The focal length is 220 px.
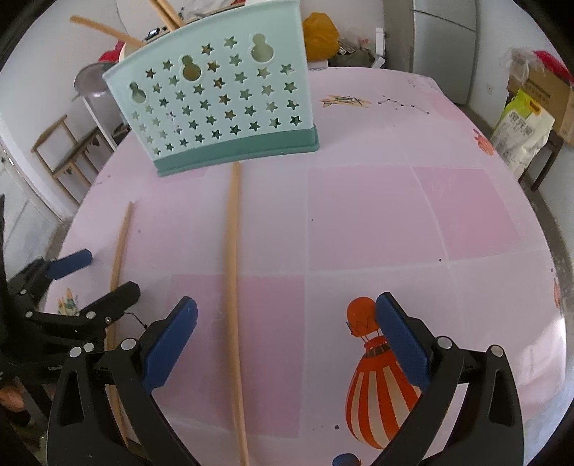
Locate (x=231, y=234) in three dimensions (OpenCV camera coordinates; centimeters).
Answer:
(-3.8, -0.2, 15.8)

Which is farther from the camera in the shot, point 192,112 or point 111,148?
point 111,148

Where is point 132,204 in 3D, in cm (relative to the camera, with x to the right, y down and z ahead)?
(-17.2, -3.6, 20.5)

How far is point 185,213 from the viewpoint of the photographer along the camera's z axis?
0.179 meters

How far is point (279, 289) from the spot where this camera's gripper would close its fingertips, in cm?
0.6

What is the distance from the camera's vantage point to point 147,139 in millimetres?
182

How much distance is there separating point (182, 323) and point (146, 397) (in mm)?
52

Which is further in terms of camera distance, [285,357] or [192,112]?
[192,112]

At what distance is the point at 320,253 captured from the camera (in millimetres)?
138

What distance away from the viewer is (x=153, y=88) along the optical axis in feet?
0.443

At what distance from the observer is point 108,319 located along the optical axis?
103 millimetres

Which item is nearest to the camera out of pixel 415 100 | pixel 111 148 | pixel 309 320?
pixel 309 320

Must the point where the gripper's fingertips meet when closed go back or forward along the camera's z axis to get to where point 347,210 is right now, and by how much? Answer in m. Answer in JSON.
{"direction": "forward", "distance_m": 0.025}

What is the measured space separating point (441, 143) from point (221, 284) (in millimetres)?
260

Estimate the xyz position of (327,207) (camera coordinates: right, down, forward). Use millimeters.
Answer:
(31, -21, 158)

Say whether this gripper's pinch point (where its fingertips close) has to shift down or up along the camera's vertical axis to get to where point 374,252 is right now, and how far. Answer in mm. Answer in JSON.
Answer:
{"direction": "up", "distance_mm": 26}

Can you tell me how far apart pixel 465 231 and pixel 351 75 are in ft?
1.230

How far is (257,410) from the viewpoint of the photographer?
3.57 inches

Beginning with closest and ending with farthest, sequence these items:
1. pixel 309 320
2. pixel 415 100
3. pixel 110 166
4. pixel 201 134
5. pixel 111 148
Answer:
pixel 309 320, pixel 201 134, pixel 415 100, pixel 110 166, pixel 111 148

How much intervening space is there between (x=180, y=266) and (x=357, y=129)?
0.219 metres

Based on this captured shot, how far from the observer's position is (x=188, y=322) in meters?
0.097

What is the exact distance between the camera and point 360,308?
0.376 ft

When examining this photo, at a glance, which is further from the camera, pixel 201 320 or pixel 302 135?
pixel 302 135

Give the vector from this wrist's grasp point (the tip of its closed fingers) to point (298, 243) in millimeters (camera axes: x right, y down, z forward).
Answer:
(8, -32, 16)

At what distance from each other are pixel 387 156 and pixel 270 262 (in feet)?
0.477

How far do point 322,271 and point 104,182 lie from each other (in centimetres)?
35.2

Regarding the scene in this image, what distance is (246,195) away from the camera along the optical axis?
178 millimetres
